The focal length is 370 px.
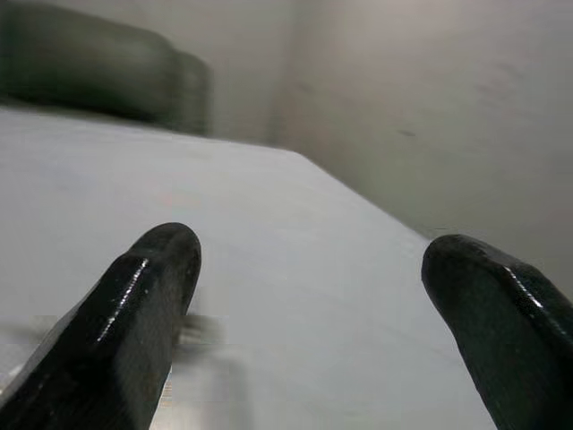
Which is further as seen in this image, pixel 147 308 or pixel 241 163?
pixel 241 163

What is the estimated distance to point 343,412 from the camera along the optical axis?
0.734ft

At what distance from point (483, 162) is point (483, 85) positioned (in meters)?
0.185

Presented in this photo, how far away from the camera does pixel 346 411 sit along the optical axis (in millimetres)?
225

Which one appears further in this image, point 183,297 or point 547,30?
point 547,30

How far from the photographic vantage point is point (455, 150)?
898mm

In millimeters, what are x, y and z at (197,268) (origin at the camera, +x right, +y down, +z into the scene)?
(-25, 15, 98)

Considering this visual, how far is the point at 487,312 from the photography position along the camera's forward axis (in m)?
0.075

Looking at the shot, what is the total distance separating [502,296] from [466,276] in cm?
1.2

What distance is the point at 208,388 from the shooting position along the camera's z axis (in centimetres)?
21.6

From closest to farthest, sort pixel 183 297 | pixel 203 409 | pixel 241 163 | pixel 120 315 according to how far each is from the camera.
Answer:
pixel 120 315
pixel 183 297
pixel 203 409
pixel 241 163

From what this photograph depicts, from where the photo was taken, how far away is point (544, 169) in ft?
2.605

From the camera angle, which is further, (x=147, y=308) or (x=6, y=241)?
(x=6, y=241)

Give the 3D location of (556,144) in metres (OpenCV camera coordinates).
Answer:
(0.578, -0.153, 0.784)

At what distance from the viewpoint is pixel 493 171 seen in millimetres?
837

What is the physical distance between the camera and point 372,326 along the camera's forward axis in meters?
0.319

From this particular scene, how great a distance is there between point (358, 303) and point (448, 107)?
752 mm

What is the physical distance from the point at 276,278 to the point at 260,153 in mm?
545

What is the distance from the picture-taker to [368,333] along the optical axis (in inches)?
12.13

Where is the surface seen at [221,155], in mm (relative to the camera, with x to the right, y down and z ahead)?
(-147, -126, 768)

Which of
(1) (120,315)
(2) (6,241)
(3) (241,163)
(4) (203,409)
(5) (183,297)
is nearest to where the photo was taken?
(1) (120,315)

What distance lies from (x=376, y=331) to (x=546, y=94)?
0.776 metres

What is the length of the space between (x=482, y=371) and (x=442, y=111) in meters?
0.970
